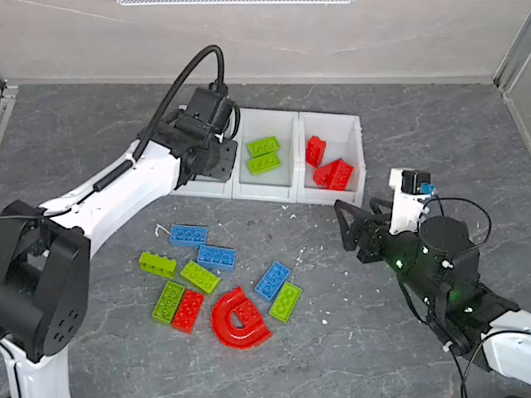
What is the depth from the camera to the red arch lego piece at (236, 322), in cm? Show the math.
Edges: (220, 297), (253, 347)
True size ≈ 9.4 cm
Size in the image = √((253 - 220)² + (347 - 297)²) = 60 px
Focal length ≈ 530 px
Depth = focal length × true size / size in the image = 530 × 9.4 / 60 = 83.0 cm
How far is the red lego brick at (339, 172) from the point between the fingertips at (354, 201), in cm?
18.0
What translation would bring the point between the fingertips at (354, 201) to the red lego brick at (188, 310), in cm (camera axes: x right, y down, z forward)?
-26.4, 18.3, 3.1
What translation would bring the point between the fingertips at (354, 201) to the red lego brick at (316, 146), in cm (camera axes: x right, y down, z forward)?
-2.6, -7.9, 20.1
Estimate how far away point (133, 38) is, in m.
1.176
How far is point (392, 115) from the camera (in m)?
1.177
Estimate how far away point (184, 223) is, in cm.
100.4
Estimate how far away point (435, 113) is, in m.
1.180
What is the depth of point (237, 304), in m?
0.888
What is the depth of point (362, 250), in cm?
75.9
